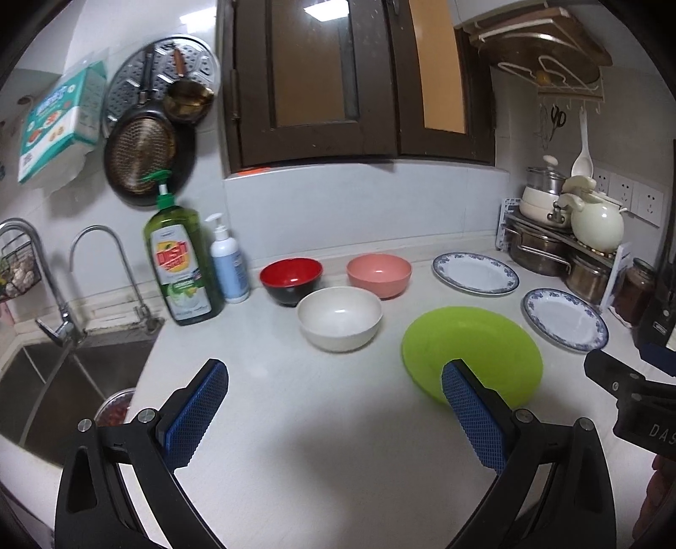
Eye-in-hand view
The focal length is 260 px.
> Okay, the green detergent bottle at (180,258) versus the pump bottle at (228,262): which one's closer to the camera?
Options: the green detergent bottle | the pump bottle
the green detergent bottle
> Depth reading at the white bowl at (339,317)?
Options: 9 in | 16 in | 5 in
16 in
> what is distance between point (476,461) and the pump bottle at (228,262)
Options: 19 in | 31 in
19 in
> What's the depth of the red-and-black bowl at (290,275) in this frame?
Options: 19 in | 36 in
19 in
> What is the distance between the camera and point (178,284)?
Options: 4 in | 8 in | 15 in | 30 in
15 in
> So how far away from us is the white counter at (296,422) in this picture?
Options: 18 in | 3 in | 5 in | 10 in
10 in
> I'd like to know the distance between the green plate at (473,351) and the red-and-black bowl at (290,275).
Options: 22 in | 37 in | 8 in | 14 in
14 in
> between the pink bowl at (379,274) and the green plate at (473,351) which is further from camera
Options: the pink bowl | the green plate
the pink bowl
